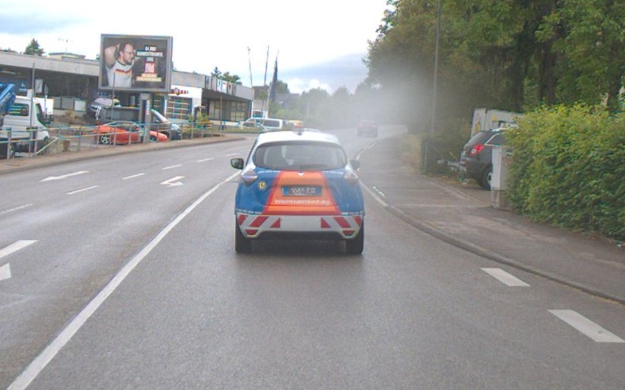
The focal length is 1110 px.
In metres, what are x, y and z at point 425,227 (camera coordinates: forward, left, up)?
(18.45, -1.87, -0.52)

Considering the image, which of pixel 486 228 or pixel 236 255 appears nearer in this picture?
pixel 236 255

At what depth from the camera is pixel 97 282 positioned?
453 inches

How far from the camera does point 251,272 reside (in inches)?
510

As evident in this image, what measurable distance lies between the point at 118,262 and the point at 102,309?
3.43 meters

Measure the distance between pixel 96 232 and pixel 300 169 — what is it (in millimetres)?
4216

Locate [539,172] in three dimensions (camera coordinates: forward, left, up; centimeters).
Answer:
(2022, -412, 39)

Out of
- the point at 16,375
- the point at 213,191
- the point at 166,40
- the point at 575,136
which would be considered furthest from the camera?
the point at 166,40

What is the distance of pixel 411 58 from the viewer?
6455 centimetres

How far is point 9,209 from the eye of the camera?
19.9 meters

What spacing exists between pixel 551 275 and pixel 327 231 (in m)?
2.80

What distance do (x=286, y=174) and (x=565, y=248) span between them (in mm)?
3912

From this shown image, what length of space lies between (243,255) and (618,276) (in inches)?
180

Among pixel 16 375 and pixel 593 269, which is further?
pixel 593 269

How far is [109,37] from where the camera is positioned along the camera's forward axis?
190ft

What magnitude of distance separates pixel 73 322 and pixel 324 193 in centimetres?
515

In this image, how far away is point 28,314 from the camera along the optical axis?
31.4 feet

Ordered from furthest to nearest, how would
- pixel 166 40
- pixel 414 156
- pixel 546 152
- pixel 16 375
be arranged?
pixel 166 40 > pixel 414 156 > pixel 546 152 > pixel 16 375

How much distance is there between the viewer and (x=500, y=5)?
123ft

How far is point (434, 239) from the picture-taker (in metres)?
16.6

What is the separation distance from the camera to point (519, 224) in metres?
18.4

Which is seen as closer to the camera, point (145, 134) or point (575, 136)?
point (575, 136)

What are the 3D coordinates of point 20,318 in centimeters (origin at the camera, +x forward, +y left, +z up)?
(938, 246, -99)
